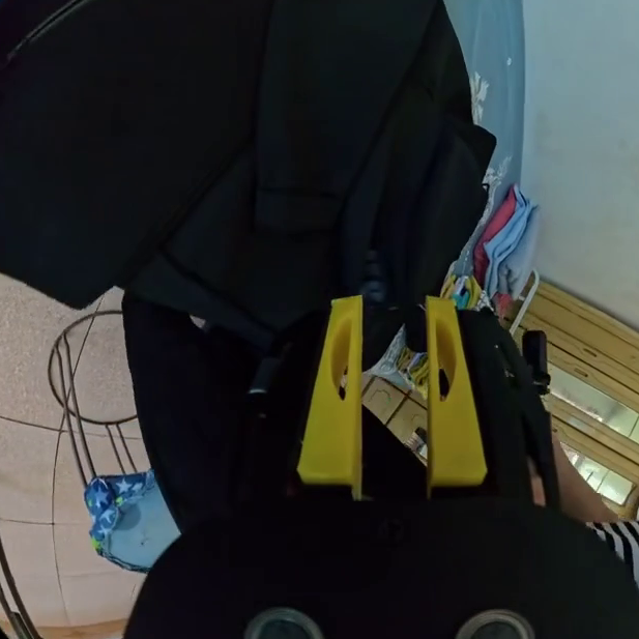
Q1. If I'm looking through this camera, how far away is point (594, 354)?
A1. 1215 mm

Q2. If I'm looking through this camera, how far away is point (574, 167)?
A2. 728 mm

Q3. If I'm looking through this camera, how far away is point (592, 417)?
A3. 1163 mm

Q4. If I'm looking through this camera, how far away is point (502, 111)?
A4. 614 mm

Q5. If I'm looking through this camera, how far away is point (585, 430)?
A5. 1171 mm

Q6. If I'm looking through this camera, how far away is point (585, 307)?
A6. 1328 mm

